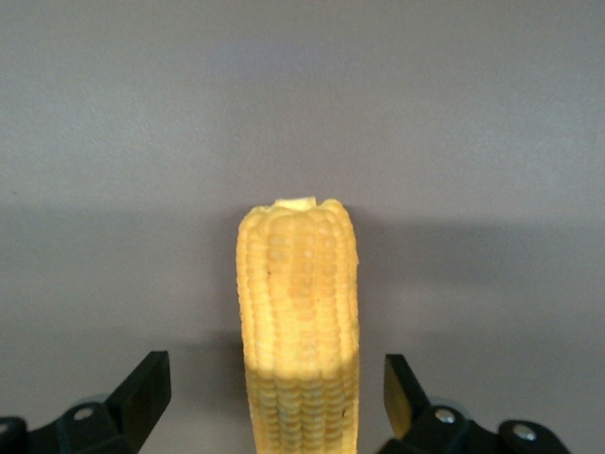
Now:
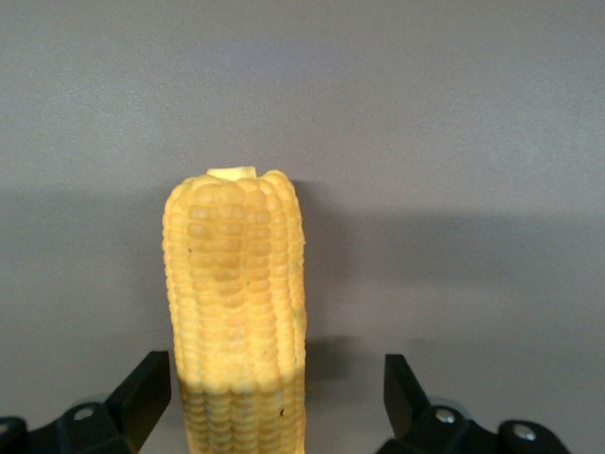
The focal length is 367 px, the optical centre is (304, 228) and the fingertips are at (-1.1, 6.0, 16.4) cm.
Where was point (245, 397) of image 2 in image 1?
[314, 399]
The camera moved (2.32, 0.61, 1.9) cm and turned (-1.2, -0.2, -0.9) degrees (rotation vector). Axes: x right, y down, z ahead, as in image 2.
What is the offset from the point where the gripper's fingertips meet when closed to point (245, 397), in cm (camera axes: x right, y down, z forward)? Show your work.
Match in image 1: (314, 399)
Lens distortion: small
Corrected for the turn = (314, 399) rotated by (1.2, 0.2, 0.9) degrees = (313, 390)
Disparity in x = 313 − 245 = 68 px
Pixels from centre = 313 − 304 = 9 px
Depth = (focal length × move right − pixels from centre × move ahead) ÷ disparity = (367 × 2.32 − 9 × 1.9) ÷ 68 = (851.44 − 17.1) ÷ 68 = 834.34 ÷ 68 = 12.3 cm
Right of the camera = (x − centre x) × depth ÷ focal length = (245 − 304) × 12.3 ÷ 367 = -2.0 cm
Down from the camera = (y − centre y) × depth ÷ focal length = (397 − 228) × 12.3 ÷ 367 = 5.7 cm
From the fingertips = (right, down, depth) − fingertips = (-2.0, 5.7, 12.3) − (-1.1, 6.0, 16.4) = (-0.9, -0.3, -4.1) cm
Between the fingers? maybe
